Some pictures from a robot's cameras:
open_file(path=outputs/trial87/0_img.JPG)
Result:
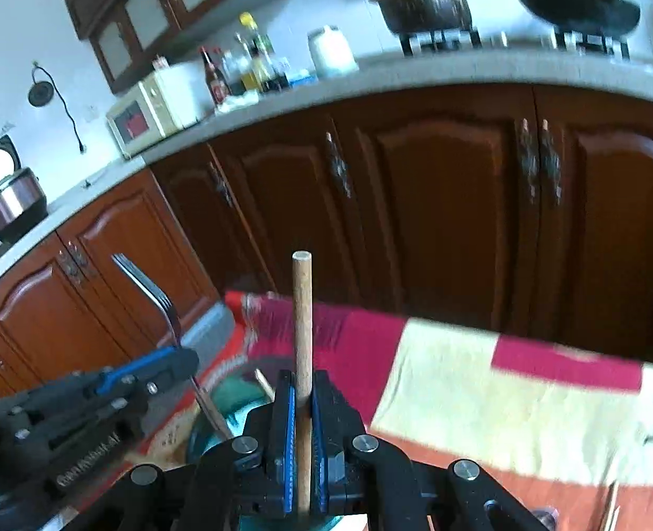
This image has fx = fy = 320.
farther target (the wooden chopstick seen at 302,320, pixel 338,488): The wooden chopstick seen at 302,320
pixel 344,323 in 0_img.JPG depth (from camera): 0.346 m
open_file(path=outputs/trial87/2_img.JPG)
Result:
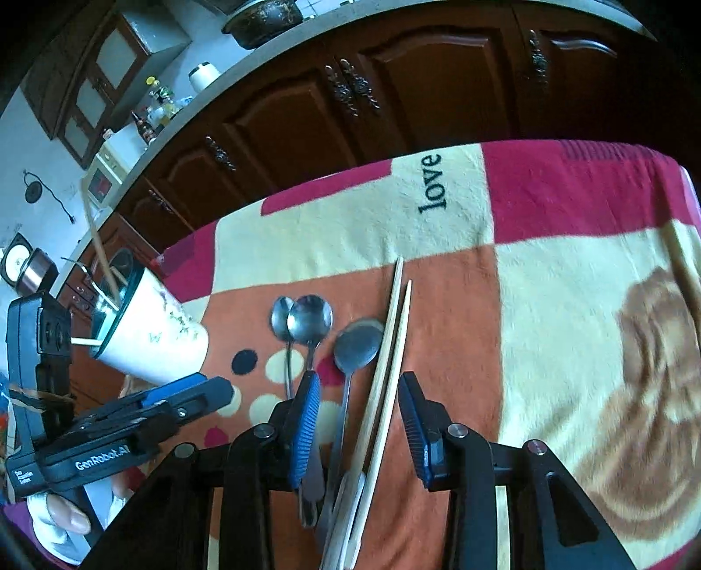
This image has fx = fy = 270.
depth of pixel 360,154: 0.591 m
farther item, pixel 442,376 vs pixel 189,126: Pixel 189,126
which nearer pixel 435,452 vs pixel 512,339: Pixel 435,452
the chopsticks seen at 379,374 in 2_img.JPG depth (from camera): 0.171 m
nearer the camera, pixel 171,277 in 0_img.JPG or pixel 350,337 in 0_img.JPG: Pixel 350,337 in 0_img.JPG
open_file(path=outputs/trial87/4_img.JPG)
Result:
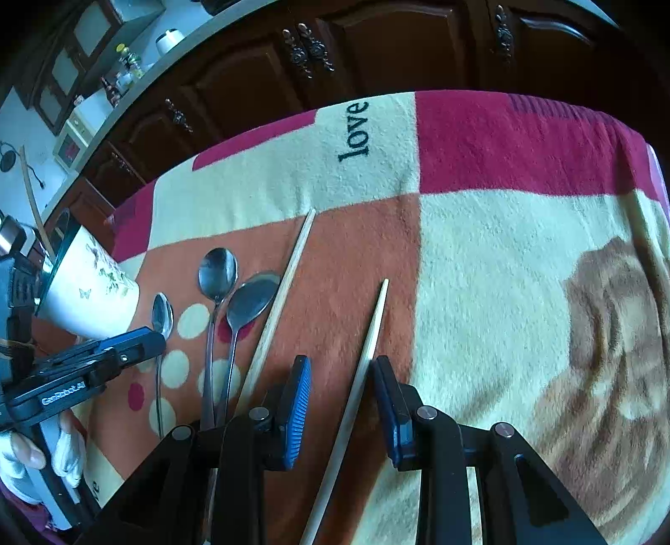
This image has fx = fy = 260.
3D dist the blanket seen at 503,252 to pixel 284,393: 0.138 m
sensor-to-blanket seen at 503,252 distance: 0.130 m
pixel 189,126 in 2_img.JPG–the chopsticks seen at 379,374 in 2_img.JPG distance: 0.826 m
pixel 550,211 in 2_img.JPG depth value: 0.161 m
